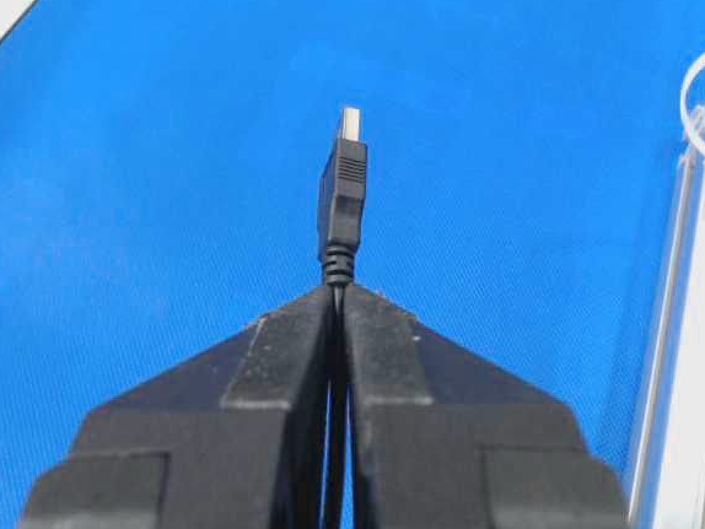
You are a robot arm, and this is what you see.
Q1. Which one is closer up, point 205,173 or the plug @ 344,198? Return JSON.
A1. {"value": "plug @ 344,198"}

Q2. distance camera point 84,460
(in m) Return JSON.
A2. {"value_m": 0.071}

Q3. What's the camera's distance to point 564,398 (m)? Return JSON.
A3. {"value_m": 0.251}

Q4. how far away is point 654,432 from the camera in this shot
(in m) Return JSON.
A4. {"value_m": 0.238}

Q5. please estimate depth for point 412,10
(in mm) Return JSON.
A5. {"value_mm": 341}

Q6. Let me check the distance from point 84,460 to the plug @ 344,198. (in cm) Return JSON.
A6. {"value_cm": 10.0}

